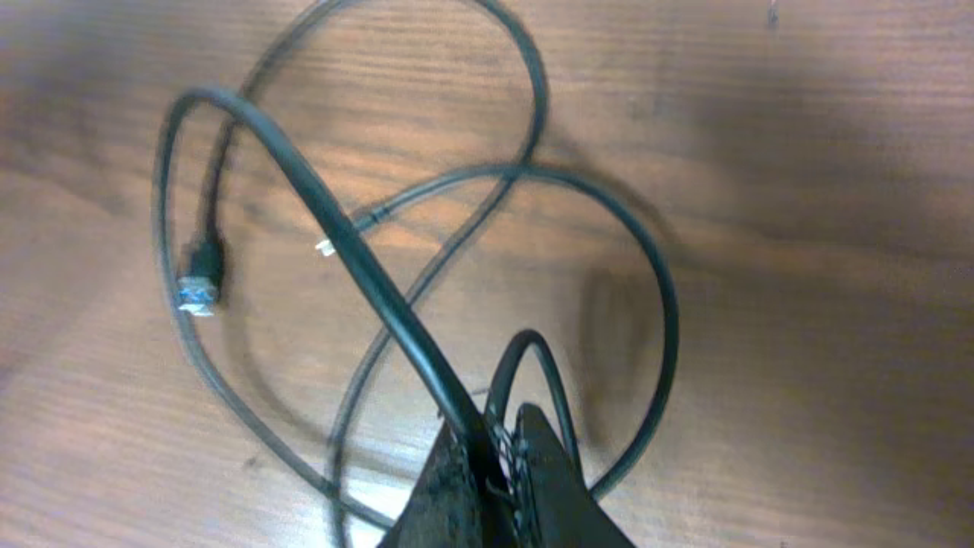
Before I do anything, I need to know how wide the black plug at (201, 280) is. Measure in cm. 1.7 cm
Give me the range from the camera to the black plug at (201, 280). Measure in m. 0.217 m
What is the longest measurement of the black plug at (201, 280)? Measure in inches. 1.5 in
